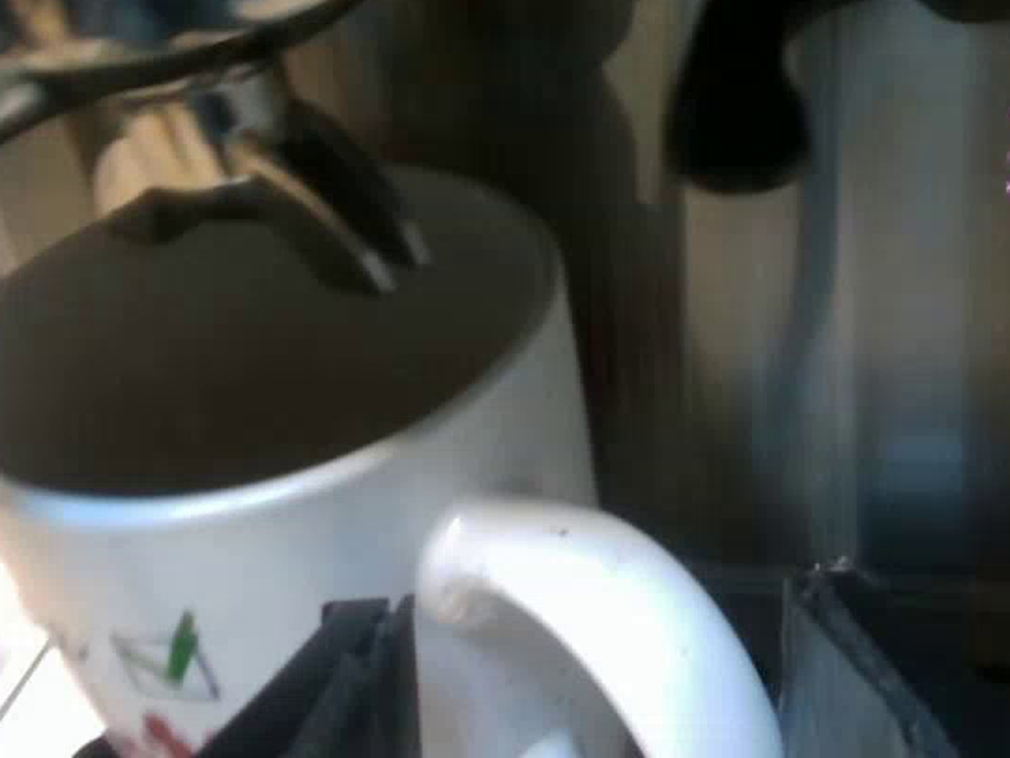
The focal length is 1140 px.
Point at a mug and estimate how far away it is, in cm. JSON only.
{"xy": [150, 532], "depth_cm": 12.5}
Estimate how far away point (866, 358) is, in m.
0.196
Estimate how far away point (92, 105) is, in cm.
11.5
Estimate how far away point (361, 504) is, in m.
0.130
